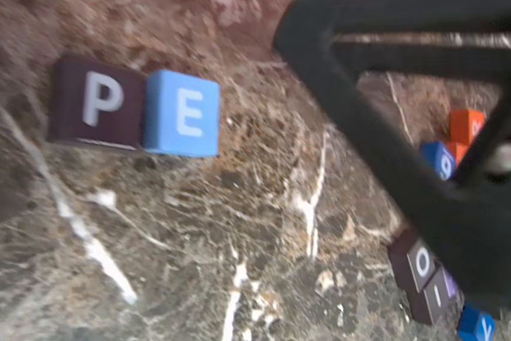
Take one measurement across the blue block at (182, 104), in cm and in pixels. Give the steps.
Actual size: about 3.1 cm
Edges: (180, 155), (184, 75)
Apparent size = sqrt((184 - 180)^2 + (155 - 75)^2) = 80 px
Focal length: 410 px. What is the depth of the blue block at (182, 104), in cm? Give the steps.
Distance from the camera = focal length * actual size / apparent size = 410 * 3.1 / 80 = 15.9 cm
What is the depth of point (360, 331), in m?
0.262
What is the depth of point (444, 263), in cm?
8.4
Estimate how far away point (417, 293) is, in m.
0.284
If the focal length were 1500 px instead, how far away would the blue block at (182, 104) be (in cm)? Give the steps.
Distance from the camera = focal length * actual size / apparent size = 1500 * 3.1 / 80 = 58.1 cm
